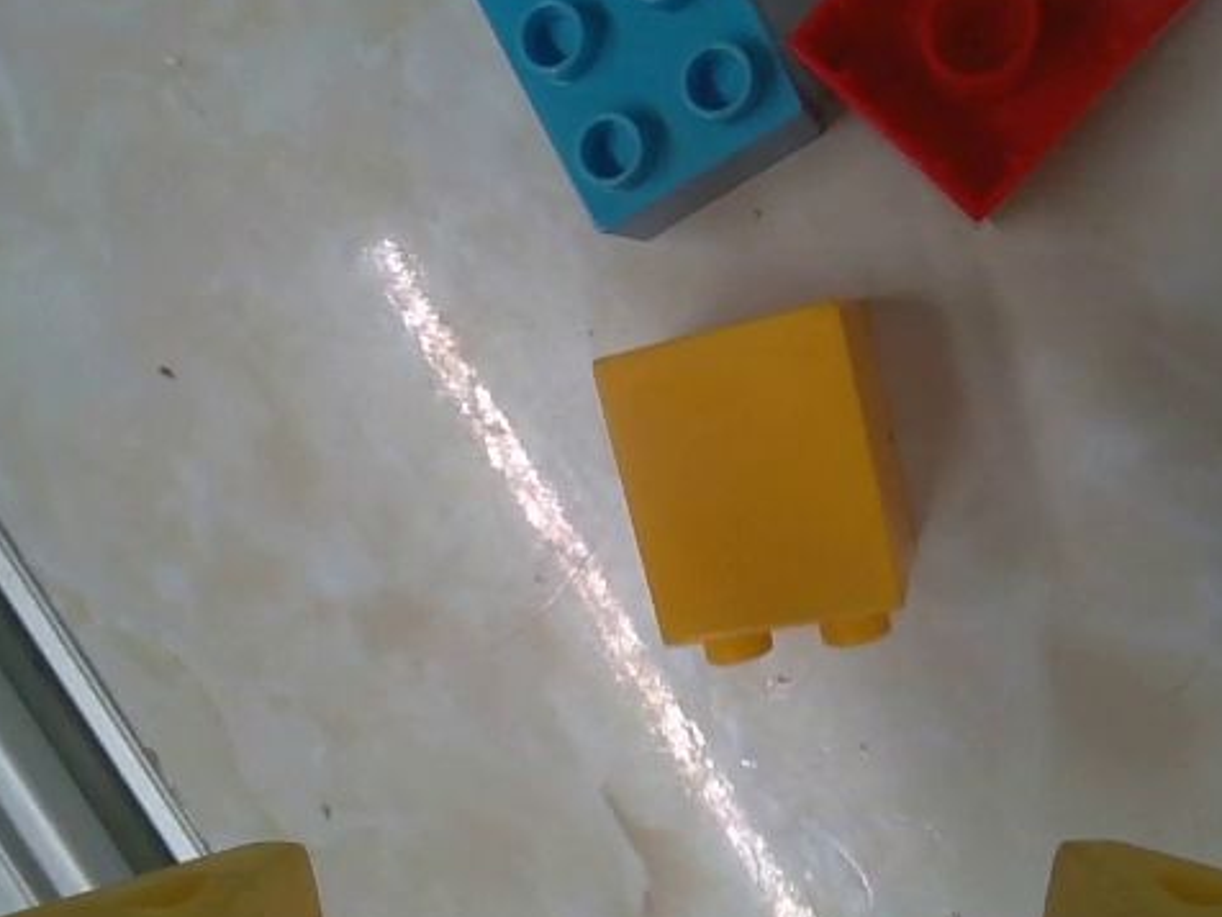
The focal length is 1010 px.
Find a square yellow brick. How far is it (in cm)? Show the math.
Position in the image: (753, 430)
Edge pixels: (727, 330), (800, 621)
Span in pixels = √((800 - 727)² + (621 - 330)²) = 300 px
Physical span ≈ 3.7 cm
Distance from the camera = focal length · physical span / span in pixels = 1010 · 3.7 / 300 = 12.5 cm
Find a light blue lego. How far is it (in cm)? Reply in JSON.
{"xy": [666, 91], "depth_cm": 12.9}
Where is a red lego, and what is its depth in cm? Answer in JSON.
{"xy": [997, 6], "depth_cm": 11.7}
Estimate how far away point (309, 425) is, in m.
0.18
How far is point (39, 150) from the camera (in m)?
0.18
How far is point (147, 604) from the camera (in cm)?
19.4
